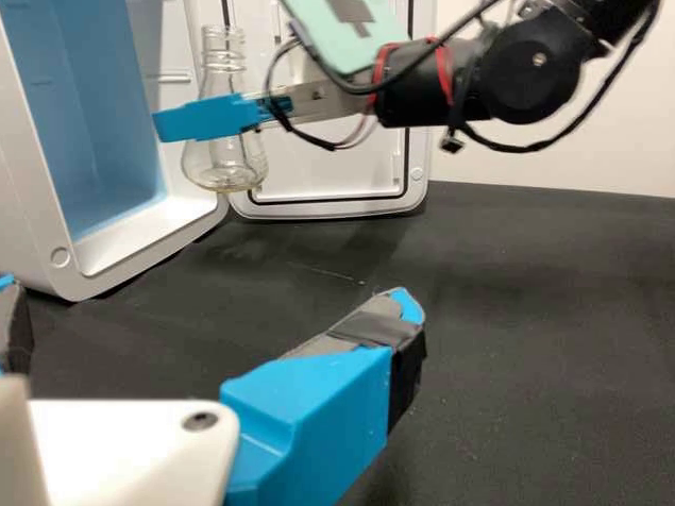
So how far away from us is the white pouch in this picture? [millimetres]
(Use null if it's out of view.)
null
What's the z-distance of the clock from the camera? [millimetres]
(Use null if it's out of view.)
null
Point to an open door, then give the depth in millimetres. (Use null if it's out of view.)
[315, 157], 616 millimetres
